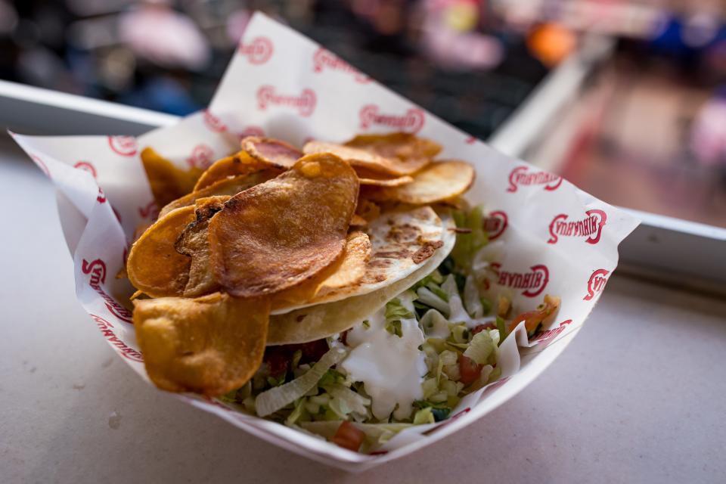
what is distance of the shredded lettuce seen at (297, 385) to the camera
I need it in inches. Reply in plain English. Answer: From the lens, the shredded lettuce seen at (297, 385) is about 14 in away.
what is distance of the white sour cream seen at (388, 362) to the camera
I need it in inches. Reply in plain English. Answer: From the lens, the white sour cream seen at (388, 362) is about 14 in away.
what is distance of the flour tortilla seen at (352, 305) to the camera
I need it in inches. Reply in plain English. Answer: From the lens, the flour tortilla seen at (352, 305) is about 14 in away.
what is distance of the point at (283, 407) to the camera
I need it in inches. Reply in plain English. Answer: From the lens, the point at (283, 407) is about 14 in away.
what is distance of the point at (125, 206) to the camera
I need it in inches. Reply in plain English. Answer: From the lens, the point at (125, 206) is about 17 in away.
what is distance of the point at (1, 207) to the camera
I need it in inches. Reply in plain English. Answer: From the lens, the point at (1, 207) is about 19 in away.
